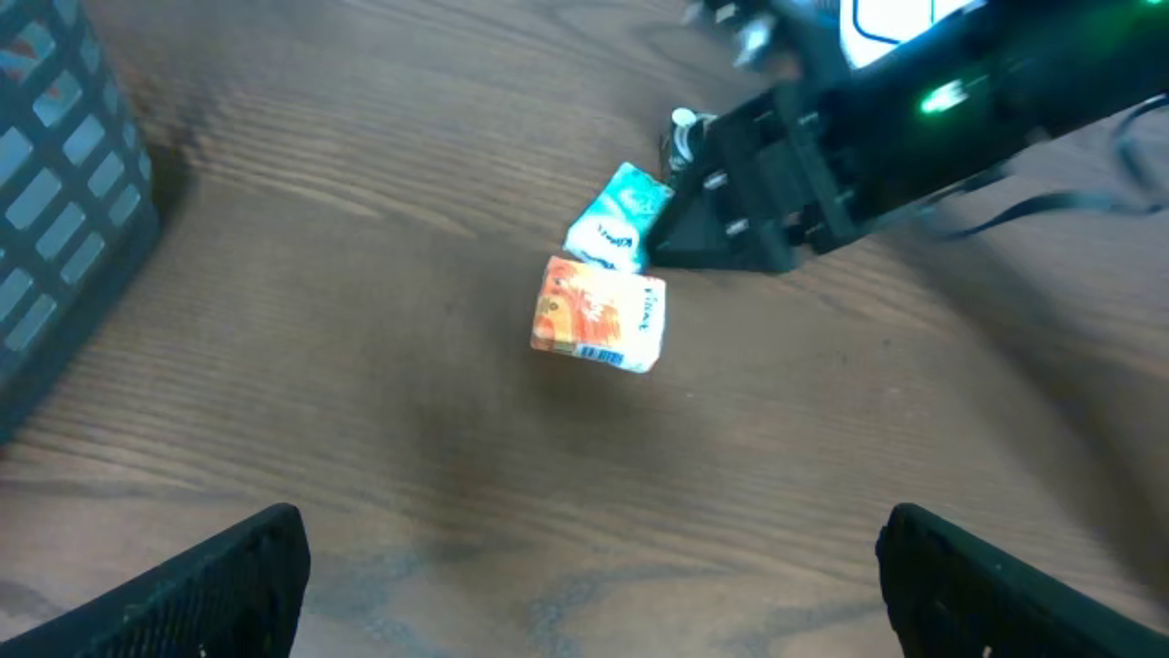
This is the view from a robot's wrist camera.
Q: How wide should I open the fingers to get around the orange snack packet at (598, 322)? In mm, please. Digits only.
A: 75
